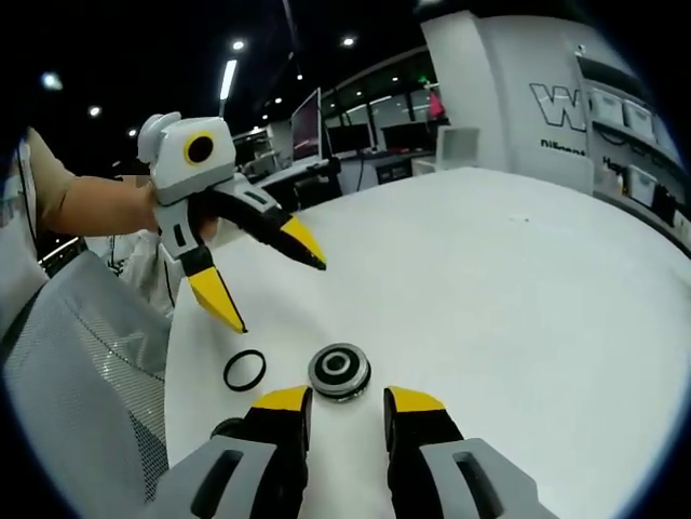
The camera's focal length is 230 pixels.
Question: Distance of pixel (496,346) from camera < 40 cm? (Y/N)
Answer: Y

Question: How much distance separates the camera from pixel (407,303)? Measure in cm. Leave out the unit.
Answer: 21.4

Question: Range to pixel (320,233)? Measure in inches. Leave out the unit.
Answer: 16.6

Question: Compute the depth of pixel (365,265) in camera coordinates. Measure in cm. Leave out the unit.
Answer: 28.9

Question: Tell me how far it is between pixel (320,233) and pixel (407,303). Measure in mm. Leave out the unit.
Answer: 257

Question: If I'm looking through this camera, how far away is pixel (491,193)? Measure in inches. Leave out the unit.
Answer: 19.3

